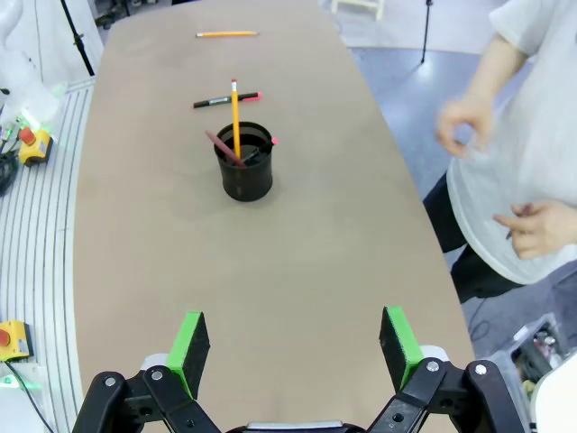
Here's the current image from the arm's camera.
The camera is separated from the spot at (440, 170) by 172 cm.
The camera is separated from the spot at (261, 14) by 74 cm.
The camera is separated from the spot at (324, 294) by 46 cm.
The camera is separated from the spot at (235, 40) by 69 cm.
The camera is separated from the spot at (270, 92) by 62 cm.
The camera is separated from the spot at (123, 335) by 42 cm.
